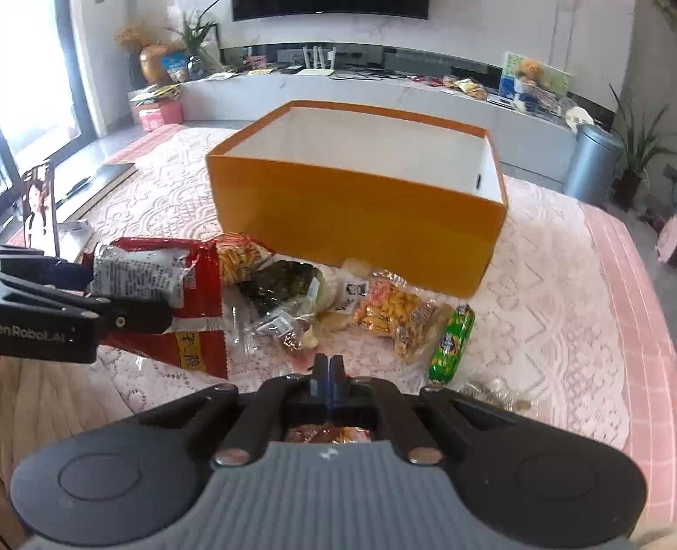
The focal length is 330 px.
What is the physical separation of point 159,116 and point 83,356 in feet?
7.625

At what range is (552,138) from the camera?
129.4cm

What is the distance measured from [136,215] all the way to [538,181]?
1.690 meters

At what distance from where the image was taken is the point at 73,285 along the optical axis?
164 mm

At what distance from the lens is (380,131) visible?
1.416ft

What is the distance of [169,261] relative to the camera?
0.164m

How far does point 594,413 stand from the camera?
0.219m

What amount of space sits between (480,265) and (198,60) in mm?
2323

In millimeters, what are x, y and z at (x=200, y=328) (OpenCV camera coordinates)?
(-79, 31, 175)

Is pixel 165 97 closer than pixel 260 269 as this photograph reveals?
No

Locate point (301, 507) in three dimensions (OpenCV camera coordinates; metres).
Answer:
(-0.006, 0.038, 0.043)

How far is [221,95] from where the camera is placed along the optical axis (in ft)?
5.827

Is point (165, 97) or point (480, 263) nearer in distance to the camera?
point (480, 263)

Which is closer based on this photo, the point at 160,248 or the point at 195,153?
the point at 160,248

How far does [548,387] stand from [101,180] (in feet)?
2.528

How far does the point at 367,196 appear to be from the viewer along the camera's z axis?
276 millimetres

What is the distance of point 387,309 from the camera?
0.280m
